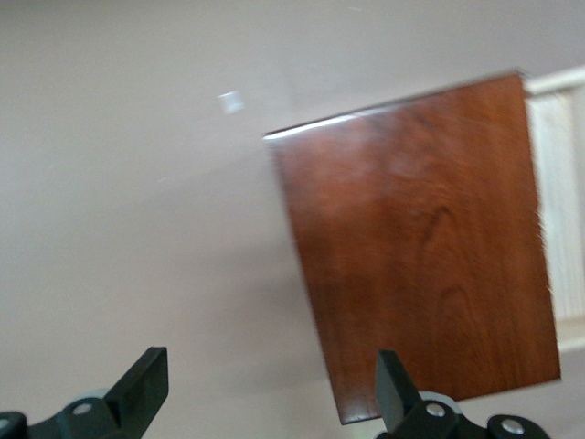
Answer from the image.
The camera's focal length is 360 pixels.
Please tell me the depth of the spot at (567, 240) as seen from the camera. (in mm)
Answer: 574mm
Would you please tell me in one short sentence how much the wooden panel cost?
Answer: I'm sorry, but I can't tell its price from the photo.
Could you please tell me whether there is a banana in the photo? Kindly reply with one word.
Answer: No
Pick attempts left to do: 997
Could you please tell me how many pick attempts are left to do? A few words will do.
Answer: 997 pick attempts
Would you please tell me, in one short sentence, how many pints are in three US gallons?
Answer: There are 24 US pints in three US gallons.
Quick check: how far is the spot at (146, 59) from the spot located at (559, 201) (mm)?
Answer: 684mm
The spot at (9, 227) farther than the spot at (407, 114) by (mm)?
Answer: 244mm
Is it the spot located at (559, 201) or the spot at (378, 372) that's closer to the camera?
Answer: the spot at (378, 372)
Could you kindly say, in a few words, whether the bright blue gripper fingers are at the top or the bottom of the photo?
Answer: At the bottom, but they're black.
